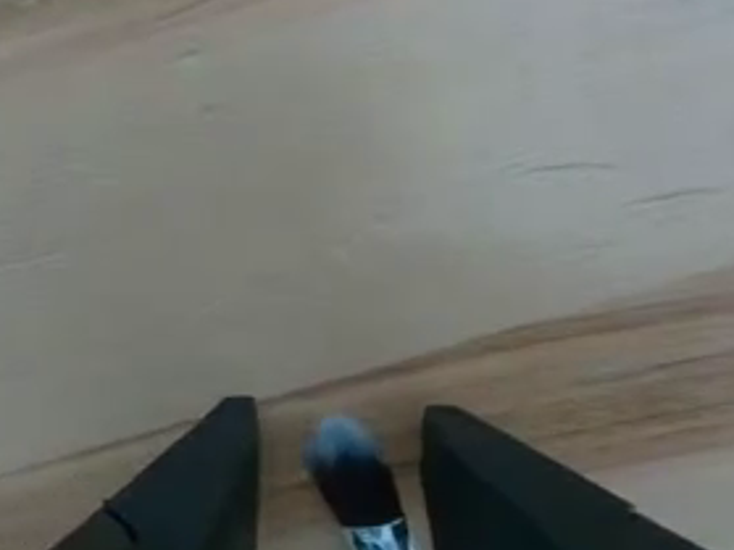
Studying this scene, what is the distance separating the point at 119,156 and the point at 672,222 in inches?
2.55

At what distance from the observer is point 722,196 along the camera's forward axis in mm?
104

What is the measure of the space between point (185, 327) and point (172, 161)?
2.0 cm

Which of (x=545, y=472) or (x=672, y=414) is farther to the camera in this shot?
(x=672, y=414)

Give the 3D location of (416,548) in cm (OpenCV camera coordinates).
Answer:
(0.6, 3.4, 10.7)

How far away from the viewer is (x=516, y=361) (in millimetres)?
105

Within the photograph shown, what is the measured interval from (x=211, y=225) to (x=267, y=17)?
24 mm

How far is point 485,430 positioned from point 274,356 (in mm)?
26

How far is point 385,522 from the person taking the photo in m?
0.11

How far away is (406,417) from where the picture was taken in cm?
10.5

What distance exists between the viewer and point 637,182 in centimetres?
10.3

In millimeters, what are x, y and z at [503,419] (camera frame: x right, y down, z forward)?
(16, 18, 106)

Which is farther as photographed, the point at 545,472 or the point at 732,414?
the point at 732,414

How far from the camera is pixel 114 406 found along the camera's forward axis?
10.1 cm

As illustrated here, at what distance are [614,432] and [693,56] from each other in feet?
0.15

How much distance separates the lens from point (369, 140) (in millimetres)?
99

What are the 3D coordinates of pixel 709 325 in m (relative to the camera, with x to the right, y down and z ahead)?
(0.040, 0.006, 0.107)

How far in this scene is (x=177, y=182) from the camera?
3.82 inches

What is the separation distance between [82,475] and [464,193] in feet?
0.19

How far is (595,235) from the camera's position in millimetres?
104
